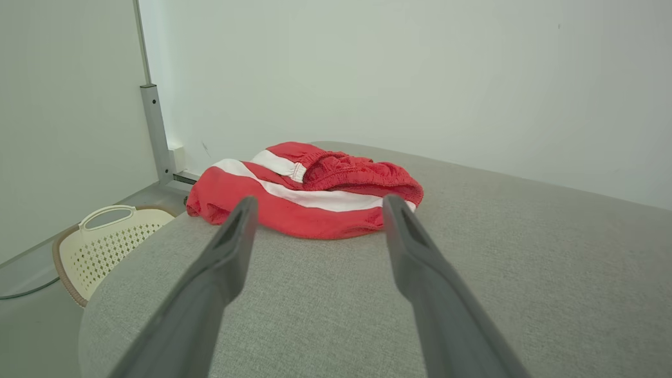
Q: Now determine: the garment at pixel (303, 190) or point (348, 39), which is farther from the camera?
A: point (348, 39)
